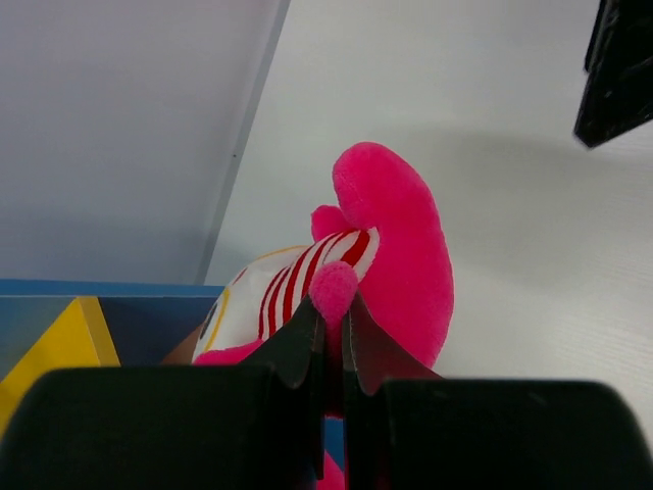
What is the depth value of the point at (331, 368)? Round it. Answer: 10 centimeters
I want to know how far the point at (488, 62) is from the camera. Round it. Answer: 41 centimeters
What is the distance between the camera and the point at (532, 45)? Round it. Answer: 39 centimeters
What's the camera's distance to the point at (454, 226)? Round it. Answer: 40 centimeters
How far are the point at (370, 274) and the point at (441, 294) from each other? Round it. Answer: 3 centimeters
Find the depth of the point at (441, 294). Round it. Answer: 16 centimeters
Can you see whether the point at (373, 339) or the point at (370, 274) is farther from the camera? Answer: The point at (370, 274)
What's the 3D distance the point at (488, 62) to the point at (373, 339)? Round it. Answer: 41 centimeters
